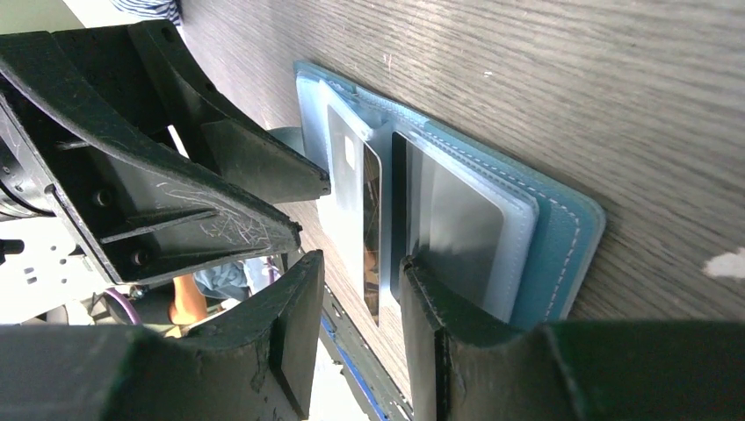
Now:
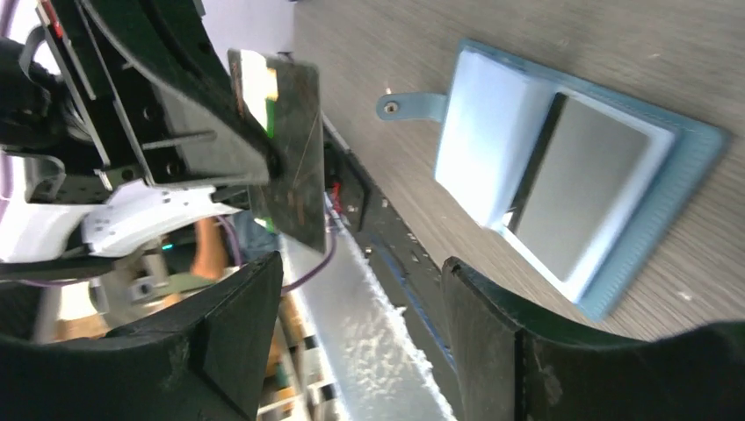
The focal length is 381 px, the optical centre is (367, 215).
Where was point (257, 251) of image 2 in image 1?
[225, 287]
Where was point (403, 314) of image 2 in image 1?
[341, 371]
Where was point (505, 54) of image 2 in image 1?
[338, 79]
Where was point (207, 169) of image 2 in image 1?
moved
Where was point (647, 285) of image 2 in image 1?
hidden
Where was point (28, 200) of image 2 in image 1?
out of view
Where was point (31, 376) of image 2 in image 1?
on the gripper
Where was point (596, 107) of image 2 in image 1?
[434, 156]
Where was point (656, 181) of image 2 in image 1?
[528, 273]
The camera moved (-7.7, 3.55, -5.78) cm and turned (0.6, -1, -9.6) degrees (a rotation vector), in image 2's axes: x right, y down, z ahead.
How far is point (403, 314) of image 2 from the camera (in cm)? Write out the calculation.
Match in image 1: (341, 371)
Lens distortion: small
With the camera's turn undone = (341, 371) rotated by (-0.6, 1, 9.6) degrees = (322, 369)
Shift in x = 322 - 403 = -81 px
Pixels from centre = 322 - 367 = -45 px
Depth = (focal length * move right - pixels from centre * move ahead) / shift = (381 * (-7.7) - (-45) * (-5.78)) / (-81) = (-2933.7 - 260.1) / (-81) = -3193.8 / (-81) = 39.4 cm
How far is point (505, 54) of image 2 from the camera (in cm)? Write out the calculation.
Match in image 1: (338, 79)
Lens distortion: small
With the camera's turn undone = (338, 79) rotated by (-0.6, 1, 9.6) degrees = (367, 81)
Shift in x = 367 - 505 = -138 px
Pixels from centre = 367 - 367 = 0 px
Depth = (focal length * move right - pixels from centre * move ahead) / shift = (381 * (-7.7) - 0 * (-5.78)) / (-138) = (-2933.7 - 0) / (-138) = -2933.7 / (-138) = 21.3 cm
